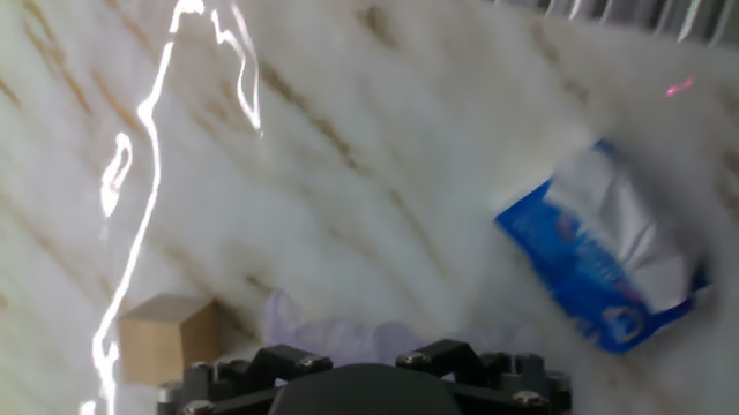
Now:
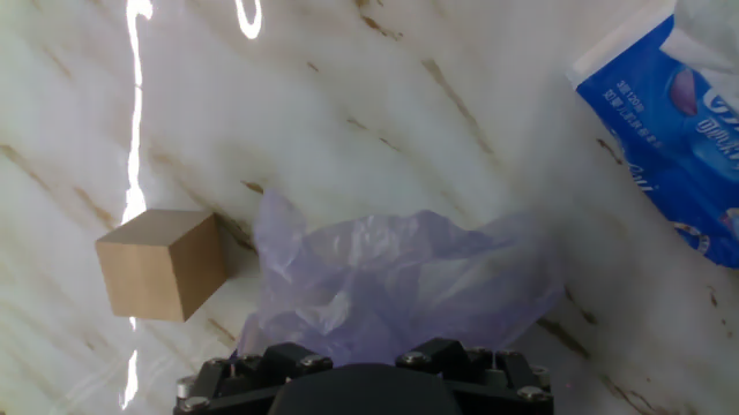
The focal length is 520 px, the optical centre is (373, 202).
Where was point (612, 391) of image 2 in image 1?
out of view
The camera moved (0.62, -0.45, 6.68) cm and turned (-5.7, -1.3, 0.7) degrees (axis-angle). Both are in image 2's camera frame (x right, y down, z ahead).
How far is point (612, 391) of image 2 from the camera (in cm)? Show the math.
In image 1: out of view, so can't triangulate
Estimated depth ≈ 37.5 cm
